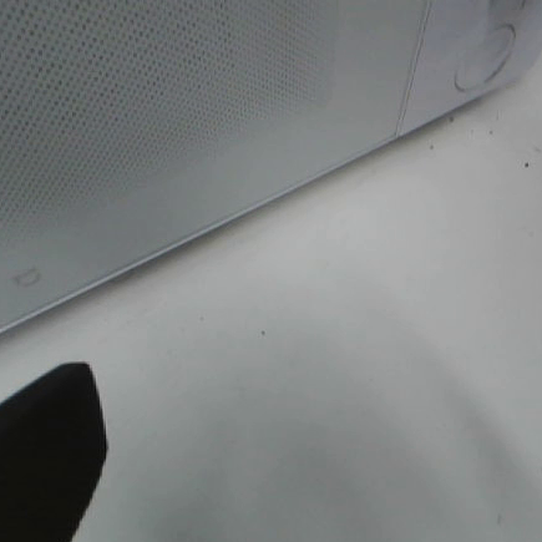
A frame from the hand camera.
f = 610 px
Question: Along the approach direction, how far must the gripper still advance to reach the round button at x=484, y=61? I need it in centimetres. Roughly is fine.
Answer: approximately 22 cm

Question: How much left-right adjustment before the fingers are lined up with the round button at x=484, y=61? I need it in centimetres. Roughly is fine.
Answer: right 7 cm

